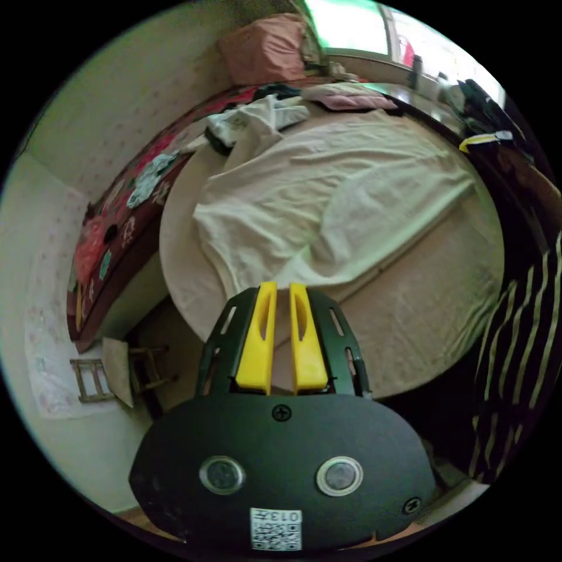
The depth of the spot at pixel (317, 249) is 25 centimeters.
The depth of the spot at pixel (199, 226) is 31 centimeters.
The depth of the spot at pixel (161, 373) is 116 centimeters.
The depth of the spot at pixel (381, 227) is 24 centimeters.
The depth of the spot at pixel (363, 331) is 22 centimeters.
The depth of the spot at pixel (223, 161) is 39 centimeters.
